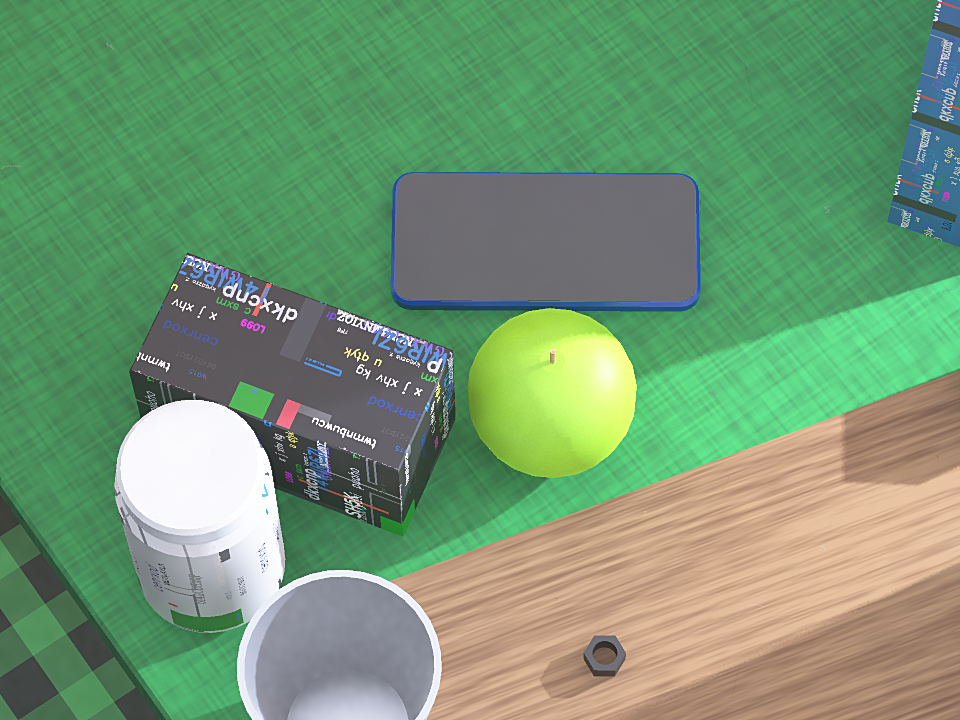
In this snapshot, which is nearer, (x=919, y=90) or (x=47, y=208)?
(x=919, y=90)

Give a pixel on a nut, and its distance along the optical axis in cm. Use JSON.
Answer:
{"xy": [609, 644], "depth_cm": 149.4}

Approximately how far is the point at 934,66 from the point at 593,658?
295 millimetres

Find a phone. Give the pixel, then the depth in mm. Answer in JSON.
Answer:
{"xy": [545, 241], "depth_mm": 1572}

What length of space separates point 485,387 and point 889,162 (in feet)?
0.790

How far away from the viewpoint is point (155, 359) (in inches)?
58.02

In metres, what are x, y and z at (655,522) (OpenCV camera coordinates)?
(0.078, 0.072, 1.523)

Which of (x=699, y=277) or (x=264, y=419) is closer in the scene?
(x=264, y=419)

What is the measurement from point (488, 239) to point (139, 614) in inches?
9.33

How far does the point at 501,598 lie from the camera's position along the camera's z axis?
1509mm

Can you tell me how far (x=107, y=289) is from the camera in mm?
1573

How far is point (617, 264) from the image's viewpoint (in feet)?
5.143

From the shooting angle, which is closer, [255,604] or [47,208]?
[255,604]

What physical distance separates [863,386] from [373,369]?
234mm

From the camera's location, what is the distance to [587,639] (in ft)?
4.925

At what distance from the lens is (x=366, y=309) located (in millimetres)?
1568

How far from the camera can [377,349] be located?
1.475 meters

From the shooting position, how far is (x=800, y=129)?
1.605 m

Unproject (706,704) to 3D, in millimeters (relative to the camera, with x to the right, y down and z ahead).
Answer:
(99, 150, 1488)
